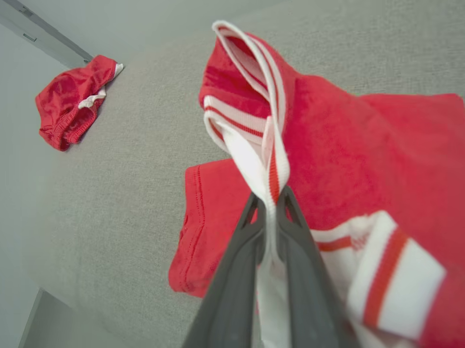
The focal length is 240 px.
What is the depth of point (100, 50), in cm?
96.0
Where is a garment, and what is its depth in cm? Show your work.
Pixel: (69, 100)
Edge pixels: (43, 138), (104, 56)
Size in pixels = √((104 − 43)² + (138 − 56)²) = 102 px
Physical size ≈ 21.6 cm
Depth = focal length × physical size / size in pixels = 240 × 21.6 / 102 = 50.8 cm
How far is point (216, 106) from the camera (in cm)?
11.3
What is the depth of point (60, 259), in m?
0.373
